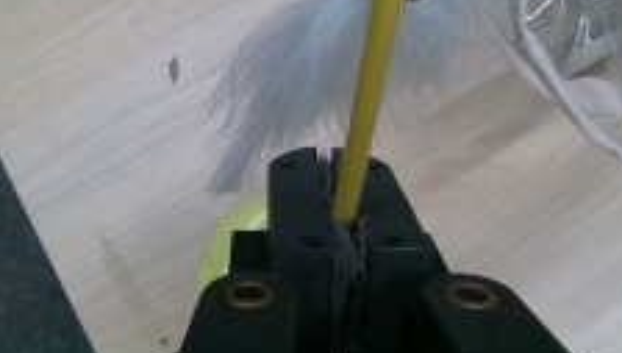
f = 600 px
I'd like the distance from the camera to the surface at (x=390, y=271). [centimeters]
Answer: 8.7 cm, roughly.
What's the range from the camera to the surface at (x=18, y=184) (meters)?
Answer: Approximately 0.330 m.
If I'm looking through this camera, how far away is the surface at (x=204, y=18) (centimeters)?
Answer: Roughly 35.2 cm from the viewpoint.
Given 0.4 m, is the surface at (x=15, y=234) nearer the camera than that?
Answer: No
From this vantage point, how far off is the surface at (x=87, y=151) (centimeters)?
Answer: Its depth is about 33.4 cm.
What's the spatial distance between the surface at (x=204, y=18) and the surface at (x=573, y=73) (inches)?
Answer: It's about 8.4 in.
